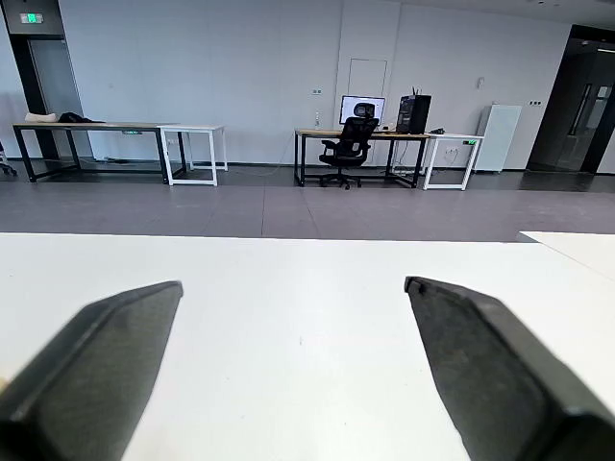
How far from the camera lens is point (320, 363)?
23.0 cm

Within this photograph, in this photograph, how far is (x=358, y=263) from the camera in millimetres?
385

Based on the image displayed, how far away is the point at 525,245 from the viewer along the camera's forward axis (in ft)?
1.547

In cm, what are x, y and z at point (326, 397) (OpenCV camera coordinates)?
(1.4, 10.2, 20.2)

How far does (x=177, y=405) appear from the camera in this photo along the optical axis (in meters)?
0.199

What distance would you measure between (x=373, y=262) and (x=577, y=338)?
214 millimetres

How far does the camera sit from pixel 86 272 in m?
0.341

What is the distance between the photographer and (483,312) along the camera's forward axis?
6.5 centimetres

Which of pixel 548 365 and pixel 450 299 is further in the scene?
pixel 450 299

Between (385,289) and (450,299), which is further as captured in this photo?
(385,289)

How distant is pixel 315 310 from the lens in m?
0.293

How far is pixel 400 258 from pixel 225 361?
0.889 feet

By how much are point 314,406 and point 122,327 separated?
16.2cm

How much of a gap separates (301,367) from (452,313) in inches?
6.83

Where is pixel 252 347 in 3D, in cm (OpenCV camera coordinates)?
(-4.5, 8.2, 24.6)

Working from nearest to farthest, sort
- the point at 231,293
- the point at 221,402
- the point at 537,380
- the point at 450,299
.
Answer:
the point at 537,380 < the point at 450,299 < the point at 221,402 < the point at 231,293

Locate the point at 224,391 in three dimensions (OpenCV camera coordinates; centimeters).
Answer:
(-5.7, 10.0, 20.6)

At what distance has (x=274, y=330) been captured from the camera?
0.265m

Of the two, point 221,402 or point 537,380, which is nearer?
point 537,380

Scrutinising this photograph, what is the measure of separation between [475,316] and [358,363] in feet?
0.596

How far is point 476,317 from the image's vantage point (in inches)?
2.58

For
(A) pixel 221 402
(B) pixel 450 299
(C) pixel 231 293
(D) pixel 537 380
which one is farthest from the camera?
(C) pixel 231 293

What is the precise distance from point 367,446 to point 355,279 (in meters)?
0.195
